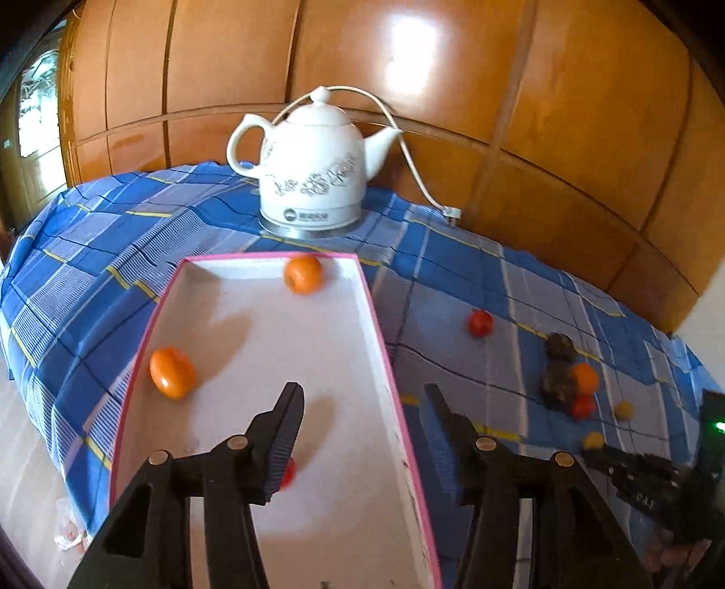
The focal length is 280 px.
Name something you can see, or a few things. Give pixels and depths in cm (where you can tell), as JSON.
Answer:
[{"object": "pink-rimmed tray", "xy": [332, 347], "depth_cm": 23.2}, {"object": "orange", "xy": [304, 274], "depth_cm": 25.2}, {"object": "cherry tomato", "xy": [287, 470]}]

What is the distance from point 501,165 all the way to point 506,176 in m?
0.021

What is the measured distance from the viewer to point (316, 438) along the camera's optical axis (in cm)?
17.5

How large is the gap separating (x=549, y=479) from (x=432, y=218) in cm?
47.1

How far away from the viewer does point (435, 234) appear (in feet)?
1.360

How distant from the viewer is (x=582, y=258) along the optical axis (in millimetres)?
434

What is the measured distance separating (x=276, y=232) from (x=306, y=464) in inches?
11.53

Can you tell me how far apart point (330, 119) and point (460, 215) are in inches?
12.01

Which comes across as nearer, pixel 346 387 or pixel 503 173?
pixel 346 387

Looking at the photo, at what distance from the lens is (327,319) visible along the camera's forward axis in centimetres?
25.2

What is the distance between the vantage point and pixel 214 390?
18.5 cm

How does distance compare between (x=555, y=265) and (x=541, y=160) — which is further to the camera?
(x=555, y=265)

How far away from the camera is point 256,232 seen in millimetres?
349

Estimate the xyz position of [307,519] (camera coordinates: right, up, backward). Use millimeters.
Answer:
(-32, -124, -134)

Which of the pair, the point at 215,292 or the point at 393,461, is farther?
the point at 215,292

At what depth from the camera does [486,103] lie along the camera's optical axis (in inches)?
12.69

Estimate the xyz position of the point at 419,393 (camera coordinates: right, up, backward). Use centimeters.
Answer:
(4.7, -6.1, -21.2)

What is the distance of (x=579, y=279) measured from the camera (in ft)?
1.440
